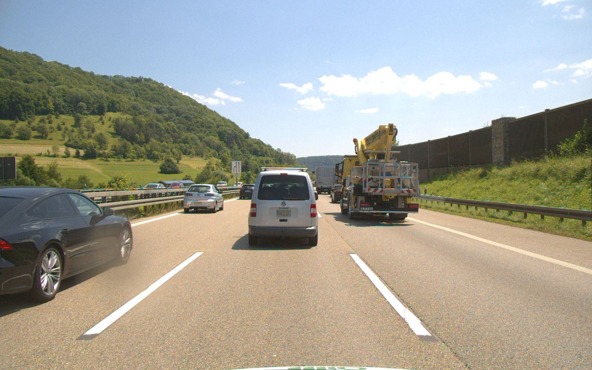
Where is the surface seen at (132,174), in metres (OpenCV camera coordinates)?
(-8.01, -0.34, 23.73)

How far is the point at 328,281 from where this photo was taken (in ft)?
25.8

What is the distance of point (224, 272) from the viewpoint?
8.65 m

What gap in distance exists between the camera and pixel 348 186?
2270cm

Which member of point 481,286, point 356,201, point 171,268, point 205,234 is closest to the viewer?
point 481,286

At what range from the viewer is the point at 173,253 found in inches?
424

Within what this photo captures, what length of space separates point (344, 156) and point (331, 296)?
20432 mm

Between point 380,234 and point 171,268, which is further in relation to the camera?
point 380,234

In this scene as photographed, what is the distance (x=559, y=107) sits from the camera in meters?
29.2

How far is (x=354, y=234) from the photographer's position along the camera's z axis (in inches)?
602

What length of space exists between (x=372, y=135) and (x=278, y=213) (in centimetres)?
1156

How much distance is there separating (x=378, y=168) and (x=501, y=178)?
16233mm

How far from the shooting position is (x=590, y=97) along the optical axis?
86.0 feet

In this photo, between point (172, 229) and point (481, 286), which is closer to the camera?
point (481, 286)

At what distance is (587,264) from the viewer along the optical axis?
31.5ft

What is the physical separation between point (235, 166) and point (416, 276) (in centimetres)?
5789

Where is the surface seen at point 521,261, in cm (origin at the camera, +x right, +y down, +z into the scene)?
(442, 151, 997)

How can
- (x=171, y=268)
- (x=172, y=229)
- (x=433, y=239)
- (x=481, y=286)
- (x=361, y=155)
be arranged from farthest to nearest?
(x=361, y=155) > (x=172, y=229) > (x=433, y=239) > (x=171, y=268) > (x=481, y=286)

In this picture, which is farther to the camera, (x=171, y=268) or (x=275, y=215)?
(x=275, y=215)

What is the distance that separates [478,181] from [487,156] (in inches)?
184

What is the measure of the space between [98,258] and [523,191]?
944 inches

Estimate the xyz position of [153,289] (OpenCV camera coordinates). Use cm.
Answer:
(-211, 147, 713)

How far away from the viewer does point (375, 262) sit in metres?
9.59
